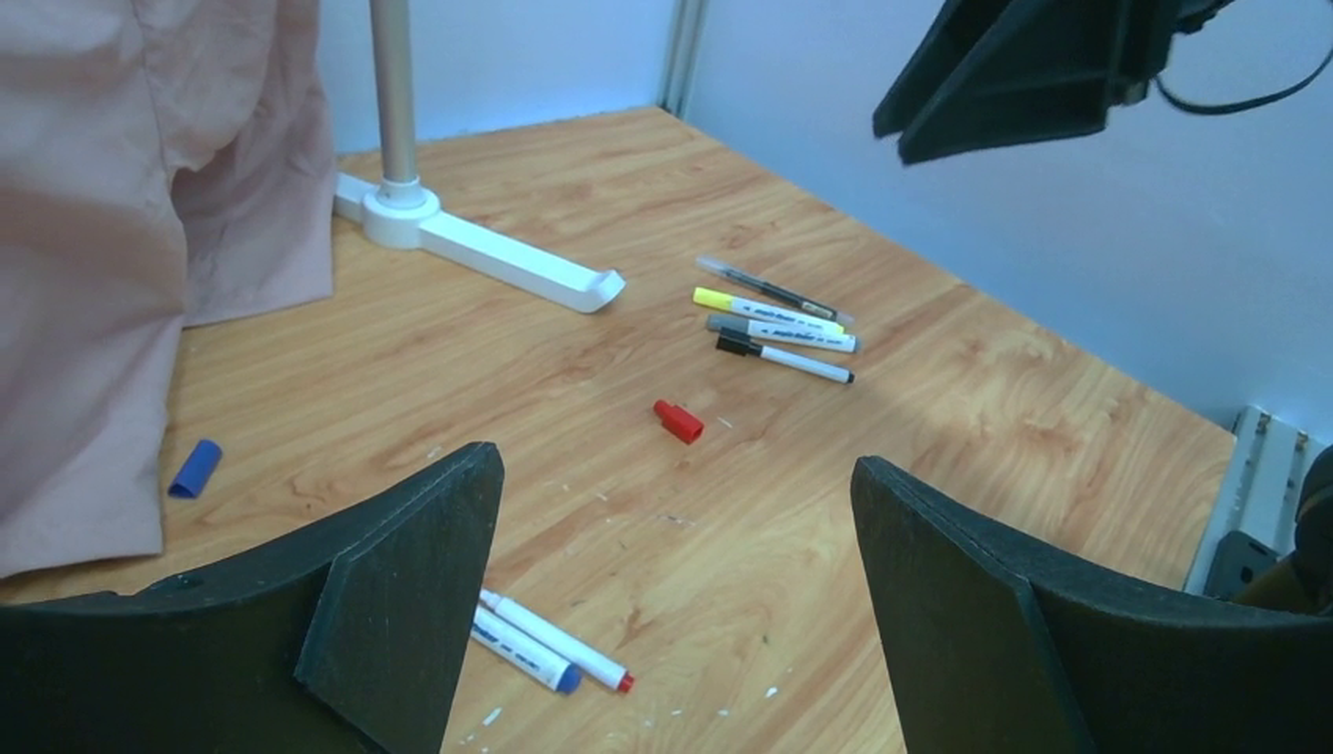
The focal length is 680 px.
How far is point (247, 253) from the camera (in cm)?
45.8
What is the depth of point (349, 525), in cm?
9.7
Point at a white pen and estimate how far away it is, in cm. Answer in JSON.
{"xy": [594, 663], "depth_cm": 29.9}
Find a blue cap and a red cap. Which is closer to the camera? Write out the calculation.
Blue cap: at (192, 478), depth ≈ 32.7 cm
Red cap: at (683, 424), depth ≈ 42.2 cm
Compare the depths: 32.7 < 42.2
Closer to the camera: blue cap
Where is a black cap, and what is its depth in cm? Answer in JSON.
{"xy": [733, 341], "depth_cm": 49.9}
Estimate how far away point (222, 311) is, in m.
0.422
